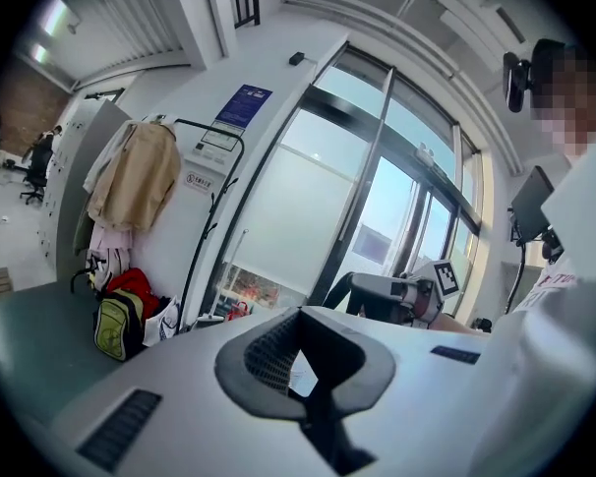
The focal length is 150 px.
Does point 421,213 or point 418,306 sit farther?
point 421,213

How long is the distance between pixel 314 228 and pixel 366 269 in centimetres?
72.0

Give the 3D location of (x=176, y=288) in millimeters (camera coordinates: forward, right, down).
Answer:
(991, -993, 414)

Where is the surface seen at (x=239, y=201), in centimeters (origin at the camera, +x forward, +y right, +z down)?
(123.7, -51.5, -32.8)

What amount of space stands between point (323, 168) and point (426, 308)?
1524 millimetres

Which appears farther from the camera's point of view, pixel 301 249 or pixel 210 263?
pixel 301 249

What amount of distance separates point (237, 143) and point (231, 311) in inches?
54.28

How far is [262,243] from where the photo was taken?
1392mm

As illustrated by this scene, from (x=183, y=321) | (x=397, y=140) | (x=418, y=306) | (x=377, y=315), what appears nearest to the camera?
(x=418, y=306)

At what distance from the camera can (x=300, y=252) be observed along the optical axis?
143.5cm

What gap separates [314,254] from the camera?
145.0cm

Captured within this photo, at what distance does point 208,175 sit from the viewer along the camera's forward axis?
1.01 m

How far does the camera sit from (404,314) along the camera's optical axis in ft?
0.63

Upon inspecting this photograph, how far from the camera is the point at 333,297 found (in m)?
0.26

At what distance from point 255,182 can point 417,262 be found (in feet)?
6.80

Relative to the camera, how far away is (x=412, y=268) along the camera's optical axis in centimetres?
151.1

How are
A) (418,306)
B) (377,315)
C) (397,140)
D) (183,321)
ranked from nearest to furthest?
(418,306) → (377,315) → (183,321) → (397,140)

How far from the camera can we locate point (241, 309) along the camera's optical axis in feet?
3.92

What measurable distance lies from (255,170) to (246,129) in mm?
367

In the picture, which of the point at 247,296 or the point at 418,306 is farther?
the point at 247,296

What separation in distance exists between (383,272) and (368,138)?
1.59 metres

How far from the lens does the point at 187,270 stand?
3.285 feet

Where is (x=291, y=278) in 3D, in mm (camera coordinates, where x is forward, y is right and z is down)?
(1440, -63, 399)
